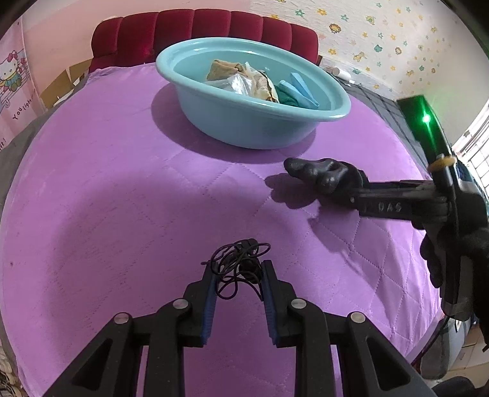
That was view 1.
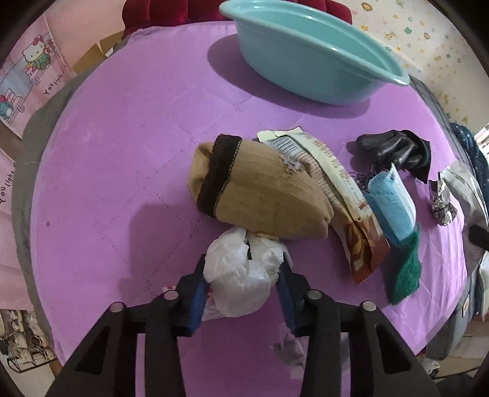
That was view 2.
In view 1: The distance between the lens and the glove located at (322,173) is 17 centimeters.
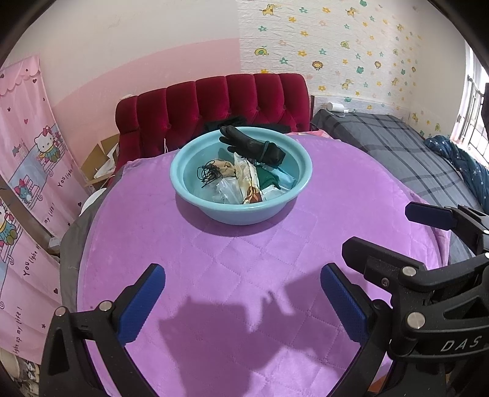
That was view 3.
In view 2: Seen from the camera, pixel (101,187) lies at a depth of 14 centimeters.
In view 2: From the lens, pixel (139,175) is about 15 centimeters away.
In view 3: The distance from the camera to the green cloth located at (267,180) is 36 centimeters.
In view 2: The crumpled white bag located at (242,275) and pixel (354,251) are 9 centimeters apart.
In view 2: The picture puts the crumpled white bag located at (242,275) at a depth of 9 centimeters.
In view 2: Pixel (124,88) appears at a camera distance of 18 centimeters.
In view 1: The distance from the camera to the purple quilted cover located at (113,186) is 18 centimeters.
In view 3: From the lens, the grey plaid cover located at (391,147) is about 95 centimeters away.
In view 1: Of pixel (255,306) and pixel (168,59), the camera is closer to pixel (255,306).
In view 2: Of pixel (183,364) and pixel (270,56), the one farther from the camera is pixel (270,56).
